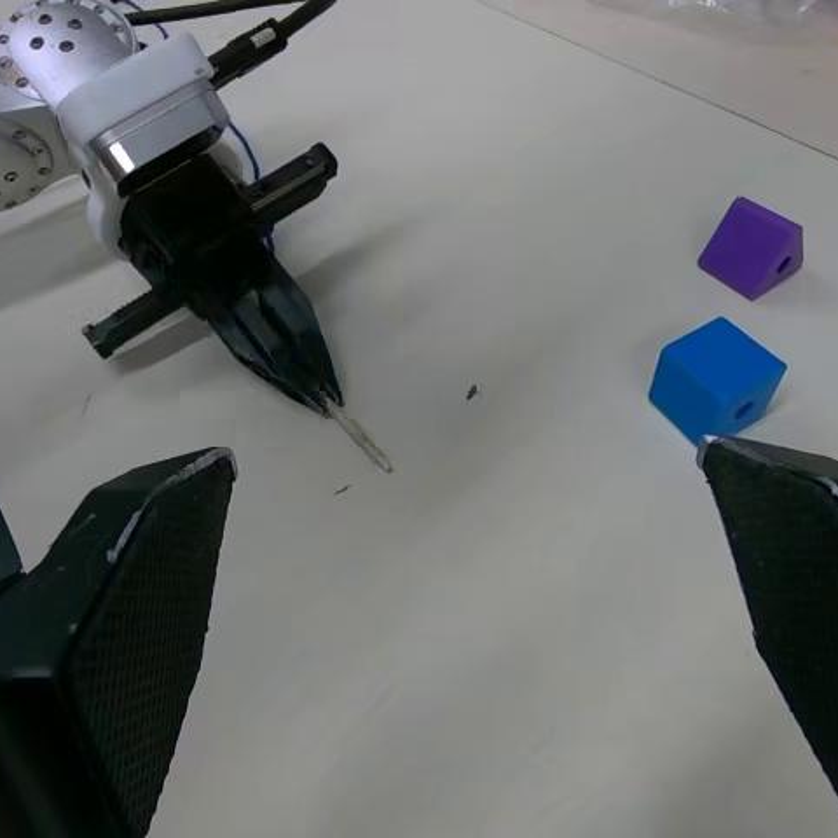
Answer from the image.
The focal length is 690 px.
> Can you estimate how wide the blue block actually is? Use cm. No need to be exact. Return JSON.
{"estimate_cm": 4}
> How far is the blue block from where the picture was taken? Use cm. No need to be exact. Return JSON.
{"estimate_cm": 22}
